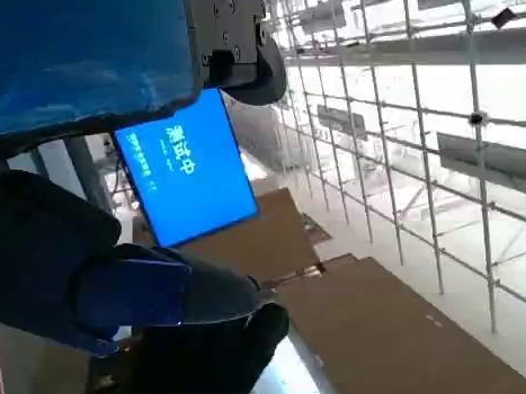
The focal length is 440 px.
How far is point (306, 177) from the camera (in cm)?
552.7
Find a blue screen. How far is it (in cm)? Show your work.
Pixel: (186, 173)
Endpoints: (134, 189), (239, 149)
Apparent size = sqrt((239 - 134)^2 + (189 - 149)^2) = 112 px
True size: about 34.5 cm
Distance = focal length * true size / apparent size = 440 * 34.5 / 112 = 135.5 cm
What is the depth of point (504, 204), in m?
2.97
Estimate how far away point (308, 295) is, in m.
3.47
